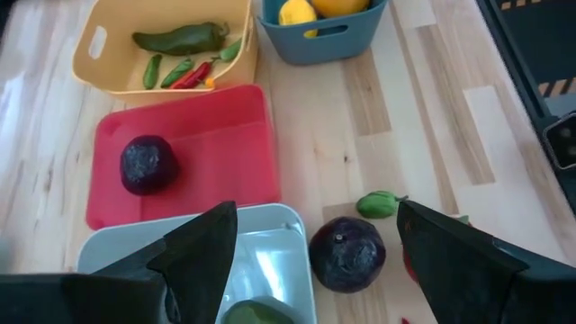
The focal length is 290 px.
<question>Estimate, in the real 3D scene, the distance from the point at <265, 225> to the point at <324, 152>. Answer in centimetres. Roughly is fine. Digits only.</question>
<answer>11</answer>
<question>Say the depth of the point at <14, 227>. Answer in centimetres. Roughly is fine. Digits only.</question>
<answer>36</answer>
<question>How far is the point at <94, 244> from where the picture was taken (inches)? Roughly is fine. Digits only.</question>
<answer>10</answer>
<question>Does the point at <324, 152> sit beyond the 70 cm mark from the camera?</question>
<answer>no</answer>
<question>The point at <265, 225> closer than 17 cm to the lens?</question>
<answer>no</answer>
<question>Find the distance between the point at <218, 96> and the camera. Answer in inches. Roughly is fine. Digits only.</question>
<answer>12</answer>
